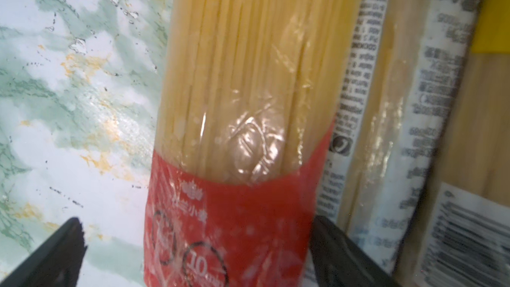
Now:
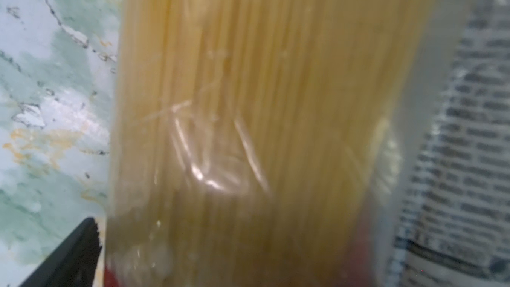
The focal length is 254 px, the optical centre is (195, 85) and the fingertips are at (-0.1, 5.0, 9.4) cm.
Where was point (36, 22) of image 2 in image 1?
out of view
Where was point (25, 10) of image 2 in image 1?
out of view
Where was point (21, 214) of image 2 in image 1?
[63, 111]
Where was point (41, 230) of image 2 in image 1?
[73, 124]
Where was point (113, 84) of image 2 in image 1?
[128, 30]
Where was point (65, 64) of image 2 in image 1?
[103, 15]
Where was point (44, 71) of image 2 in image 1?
[91, 18]
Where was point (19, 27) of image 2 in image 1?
out of view
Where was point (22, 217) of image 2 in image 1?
[63, 113]
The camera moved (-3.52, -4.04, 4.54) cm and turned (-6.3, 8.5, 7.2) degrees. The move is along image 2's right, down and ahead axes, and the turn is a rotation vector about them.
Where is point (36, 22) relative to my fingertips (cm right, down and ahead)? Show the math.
Match in image 1: out of view, so can't triangulate
Estimated depth: about 9.2 cm
Right of the camera: about -5.9 cm
Down from the camera: about -2.2 cm
From the fingertips = (right, down, depth) - fingertips = (-5.9, -2.2, 9.2) - (-0.1, 5.0, 9.4) = (-5.8, -7.2, -0.2) cm
Is that point where the fingertips would close? no
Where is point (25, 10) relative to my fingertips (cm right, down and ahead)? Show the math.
Match in image 1: out of view, so can't triangulate
Estimated depth: about 9.2 cm
Right of the camera = (x - centre x) * depth / focal length = (25 - 195) * 9.2 / 254 = -6.2 cm
Down from the camera = (y - centre y) * depth / focal length = (10 - 85) * 9.2 / 254 = -2.7 cm
From the fingertips = (right, down, depth) - fingertips = (-6.2, -2.7, 9.2) - (-0.1, 5.0, 9.4) = (-6.1, -7.7, -0.2) cm
Is that point where the fingertips would close? no
